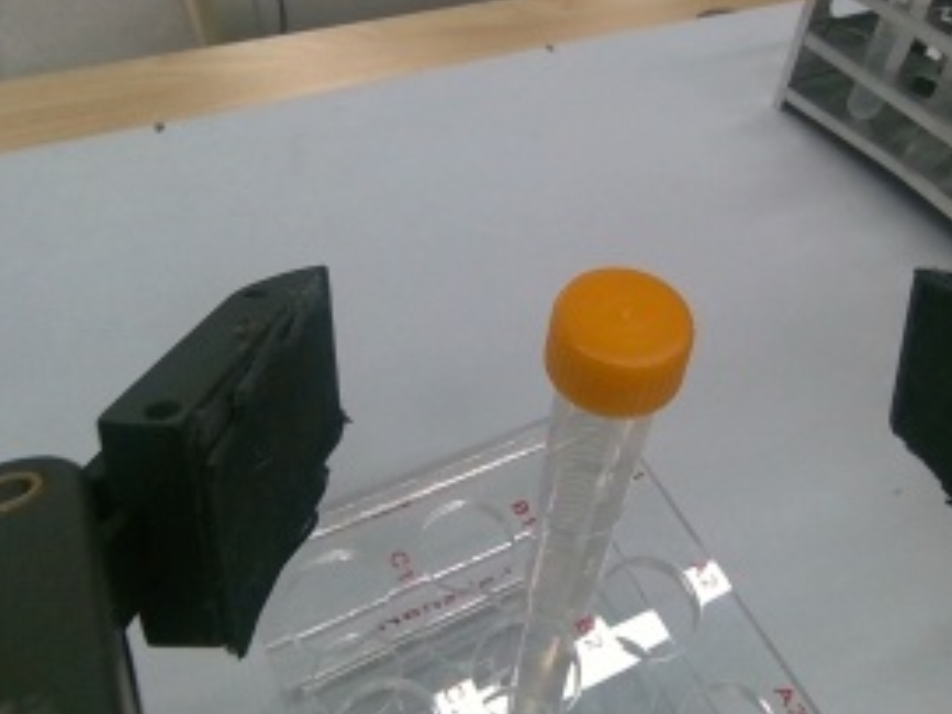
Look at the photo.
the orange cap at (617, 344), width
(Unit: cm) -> 2.0 centimeters
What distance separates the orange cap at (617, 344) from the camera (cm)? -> 10.5 centimeters
